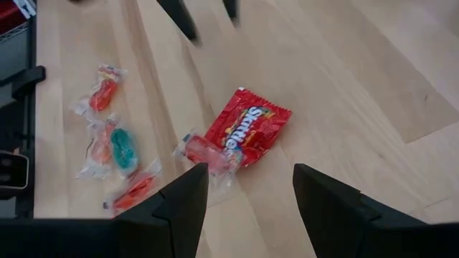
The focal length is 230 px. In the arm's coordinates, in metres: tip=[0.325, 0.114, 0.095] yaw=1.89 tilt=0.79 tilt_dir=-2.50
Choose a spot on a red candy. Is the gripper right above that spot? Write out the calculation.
Red candy: pixel (244, 129)
Going straight down, the gripper lands at: (280, 194)
Gap right in the picture ≈ -0.026 m
Gap up in the picture ≈ 0.057 m
Picture right, in the arm's axes = (cos(yaw), sin(yaw)) = (cos(1.89), sin(1.89)) = (-0.314, 0.949)
Picture up, in the arm's axes = (-sin(yaw), cos(yaw)) = (-0.949, -0.314)
Move = gap right · picture right + gap up · picture up = -0.026 · (-0.314, 0.949) + 0.057 · (-0.949, -0.314) = (-0.046, -0.043) m
New position = tip + move = (0.325, 0.114) + (-0.046, -0.043) = (0.279, 0.071) m
Distance to move = √((-0.046)² + (-0.043)²) = 0.063 m
Lined up (within 0.02 m)? 0.063 ≥ 0.02, so no
